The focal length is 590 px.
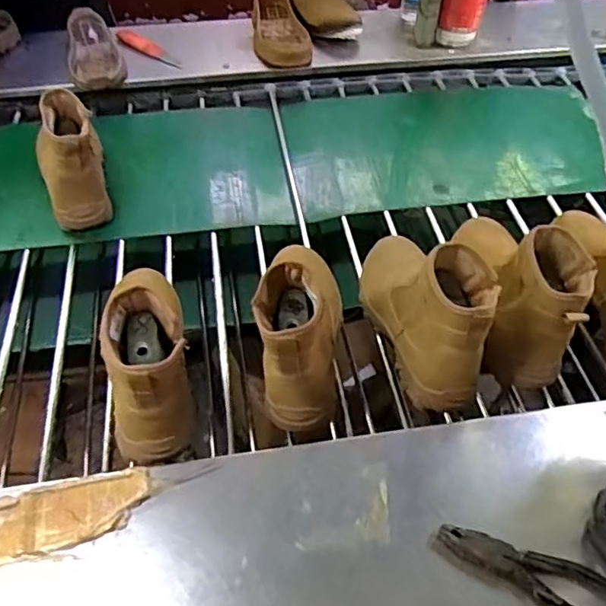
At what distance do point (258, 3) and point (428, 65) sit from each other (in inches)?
16.90

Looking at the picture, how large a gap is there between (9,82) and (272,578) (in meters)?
1.20

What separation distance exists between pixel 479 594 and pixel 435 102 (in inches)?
40.02

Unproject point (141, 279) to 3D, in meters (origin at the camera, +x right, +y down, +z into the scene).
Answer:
(-0.218, -0.031, 0.795)

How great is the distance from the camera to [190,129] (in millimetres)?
1166

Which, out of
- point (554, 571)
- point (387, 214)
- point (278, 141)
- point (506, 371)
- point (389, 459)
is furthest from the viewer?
point (278, 141)

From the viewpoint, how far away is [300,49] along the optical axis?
52.14 inches

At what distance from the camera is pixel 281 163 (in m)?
1.11

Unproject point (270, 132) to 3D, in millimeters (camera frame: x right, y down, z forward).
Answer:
(-64, -334, 1165)

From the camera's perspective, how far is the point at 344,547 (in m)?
0.59

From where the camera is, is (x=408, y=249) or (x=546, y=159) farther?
(x=546, y=159)

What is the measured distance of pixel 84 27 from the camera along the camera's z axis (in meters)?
1.34

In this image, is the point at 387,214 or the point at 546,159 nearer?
the point at 387,214

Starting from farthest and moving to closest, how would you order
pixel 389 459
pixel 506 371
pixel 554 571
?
pixel 506 371, pixel 389 459, pixel 554 571

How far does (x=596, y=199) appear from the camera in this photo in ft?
3.45

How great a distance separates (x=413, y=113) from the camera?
1258mm

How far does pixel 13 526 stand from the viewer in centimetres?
59.4

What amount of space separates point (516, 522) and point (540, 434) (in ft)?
0.36

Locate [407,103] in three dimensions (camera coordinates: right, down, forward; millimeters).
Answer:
(225, -430, 1282)

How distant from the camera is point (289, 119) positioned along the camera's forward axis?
1.22 meters

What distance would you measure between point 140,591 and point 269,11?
49.89 inches

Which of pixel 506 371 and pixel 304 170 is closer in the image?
pixel 506 371

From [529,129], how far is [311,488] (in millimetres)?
921
